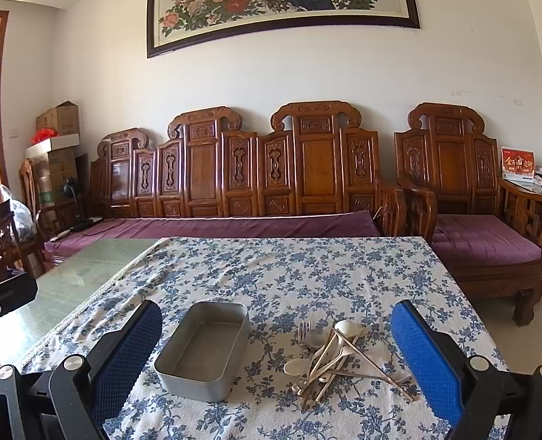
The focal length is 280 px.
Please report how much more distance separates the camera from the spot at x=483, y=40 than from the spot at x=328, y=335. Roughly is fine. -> about 64 centimeters
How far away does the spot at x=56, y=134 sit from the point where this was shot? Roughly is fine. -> about 170 centimeters
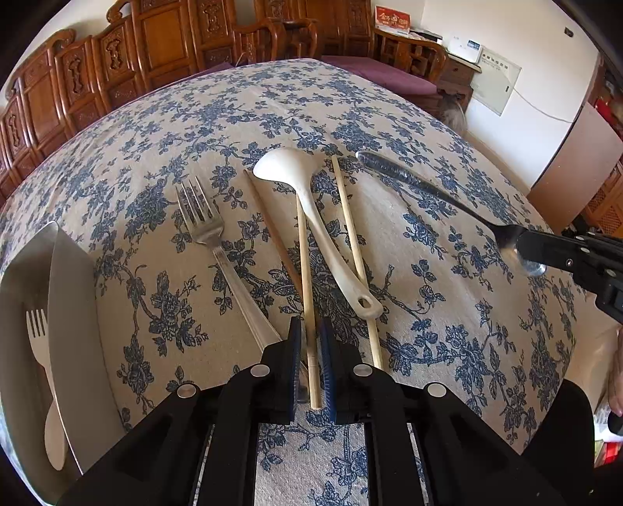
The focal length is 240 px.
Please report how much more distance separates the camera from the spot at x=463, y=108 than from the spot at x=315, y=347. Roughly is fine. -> about 100 centimeters
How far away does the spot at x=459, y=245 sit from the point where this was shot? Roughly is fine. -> about 17 centimeters
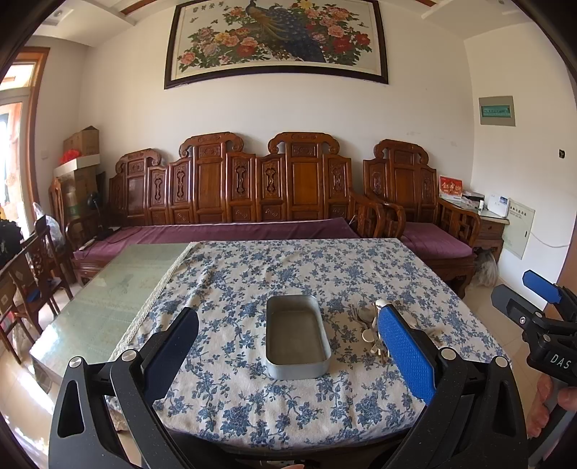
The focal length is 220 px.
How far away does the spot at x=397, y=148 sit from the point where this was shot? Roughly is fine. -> about 149 centimeters
